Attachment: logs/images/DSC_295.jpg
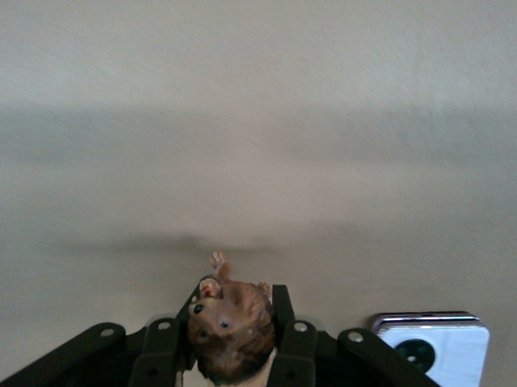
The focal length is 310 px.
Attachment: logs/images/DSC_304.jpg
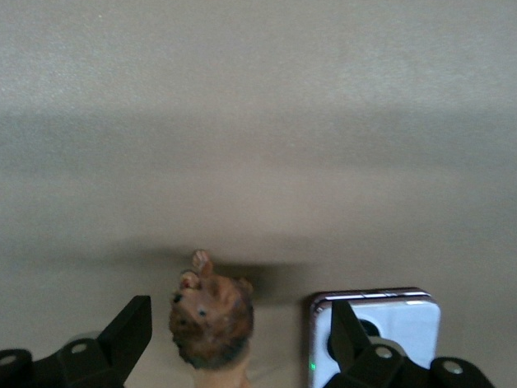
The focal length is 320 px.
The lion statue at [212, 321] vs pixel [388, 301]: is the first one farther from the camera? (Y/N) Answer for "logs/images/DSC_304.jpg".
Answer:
N
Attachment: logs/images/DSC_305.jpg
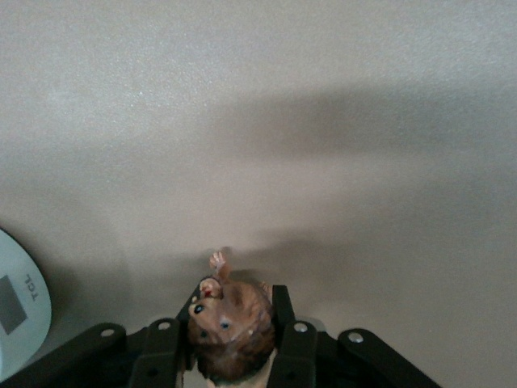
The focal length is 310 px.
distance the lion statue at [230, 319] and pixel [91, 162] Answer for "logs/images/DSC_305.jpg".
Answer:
roughly 11.5 cm
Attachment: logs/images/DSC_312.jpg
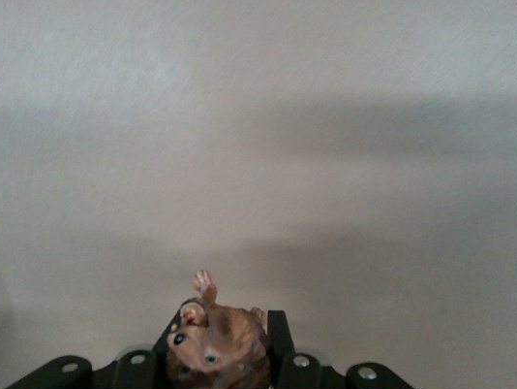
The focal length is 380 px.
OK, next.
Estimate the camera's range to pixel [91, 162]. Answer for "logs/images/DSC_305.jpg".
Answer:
roughly 16.5 cm
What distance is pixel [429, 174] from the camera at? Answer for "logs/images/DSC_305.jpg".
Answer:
roughly 16.1 cm
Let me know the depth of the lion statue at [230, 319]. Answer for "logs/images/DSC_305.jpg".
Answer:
roughly 10.8 cm
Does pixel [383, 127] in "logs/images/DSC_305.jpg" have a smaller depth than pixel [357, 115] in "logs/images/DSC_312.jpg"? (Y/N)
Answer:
Y
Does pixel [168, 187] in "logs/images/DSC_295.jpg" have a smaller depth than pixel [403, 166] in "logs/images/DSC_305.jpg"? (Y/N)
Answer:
N
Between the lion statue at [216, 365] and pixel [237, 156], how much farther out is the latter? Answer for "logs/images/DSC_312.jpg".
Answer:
roughly 11.6 cm
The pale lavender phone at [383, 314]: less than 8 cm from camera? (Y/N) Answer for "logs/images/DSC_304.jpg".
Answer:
N
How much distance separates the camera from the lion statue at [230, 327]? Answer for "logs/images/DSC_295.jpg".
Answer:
roughly 10.5 cm
